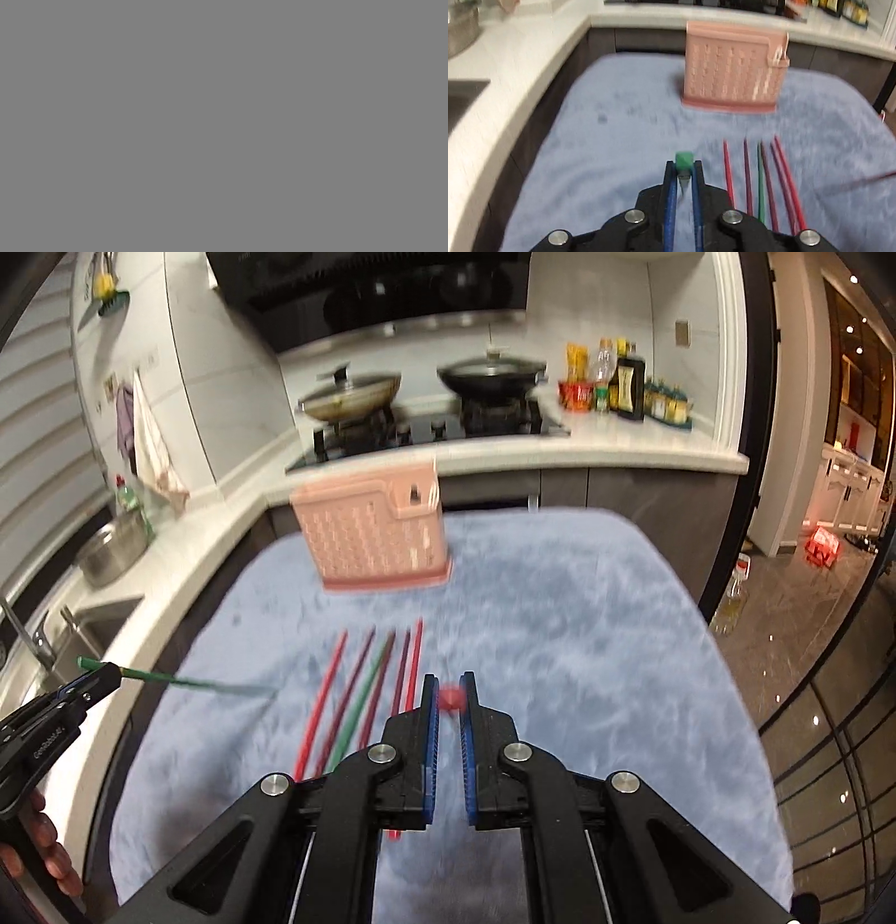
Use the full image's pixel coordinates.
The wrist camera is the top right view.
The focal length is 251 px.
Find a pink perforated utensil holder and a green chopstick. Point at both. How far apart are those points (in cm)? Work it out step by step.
Pink perforated utensil holder: pixel (735, 68), depth ≈ 42.5 cm
Green chopstick: pixel (684, 162), depth ≈ 11.5 cm
Difference in the image plane ≈ 12.4 cm
Depth difference = 42.5 − 11.5 = 31.0 cm
Distance = √(difference in the image plane² + depth difference²) = √(12.4² + 31.0²) = 33.4 cm
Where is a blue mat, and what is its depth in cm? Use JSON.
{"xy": [611, 164], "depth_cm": 34.9}
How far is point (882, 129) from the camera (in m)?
0.448
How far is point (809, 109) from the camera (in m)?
0.486
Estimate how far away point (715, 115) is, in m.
0.457
